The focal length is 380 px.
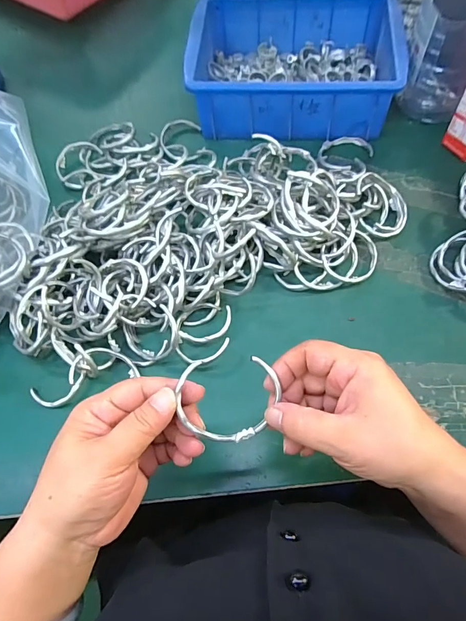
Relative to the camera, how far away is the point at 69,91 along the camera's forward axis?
0.588 metres

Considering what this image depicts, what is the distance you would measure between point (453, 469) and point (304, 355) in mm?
105

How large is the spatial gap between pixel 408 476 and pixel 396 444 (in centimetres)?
2.1

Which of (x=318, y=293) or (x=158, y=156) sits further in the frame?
(x=158, y=156)

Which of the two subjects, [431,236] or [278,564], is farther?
[431,236]

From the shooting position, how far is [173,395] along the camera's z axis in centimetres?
23.2

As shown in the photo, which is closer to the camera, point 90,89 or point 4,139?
point 4,139

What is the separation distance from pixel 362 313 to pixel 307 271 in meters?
0.072

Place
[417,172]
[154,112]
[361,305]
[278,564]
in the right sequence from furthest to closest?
1. [154,112]
2. [417,172]
3. [361,305]
4. [278,564]

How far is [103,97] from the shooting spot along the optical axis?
57.7cm

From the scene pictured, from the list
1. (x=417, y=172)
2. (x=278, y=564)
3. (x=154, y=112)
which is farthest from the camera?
(x=154, y=112)

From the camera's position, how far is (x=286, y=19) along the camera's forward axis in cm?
52.8

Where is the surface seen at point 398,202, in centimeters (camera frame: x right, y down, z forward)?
(18.3, -11.5, 42.1)

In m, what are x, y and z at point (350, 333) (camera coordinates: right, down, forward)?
(0.116, 0.025, 0.366)

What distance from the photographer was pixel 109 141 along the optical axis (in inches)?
19.66

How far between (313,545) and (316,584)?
33mm

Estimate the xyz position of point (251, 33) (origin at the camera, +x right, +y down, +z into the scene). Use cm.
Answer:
(2.7, -36.2, 54.6)

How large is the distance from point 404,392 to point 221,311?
0.670 ft

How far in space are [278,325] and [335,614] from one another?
25.6cm

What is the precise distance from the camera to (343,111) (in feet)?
1.500

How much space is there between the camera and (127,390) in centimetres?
23.9

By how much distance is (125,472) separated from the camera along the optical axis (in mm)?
210

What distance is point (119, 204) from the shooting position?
38.7 centimetres
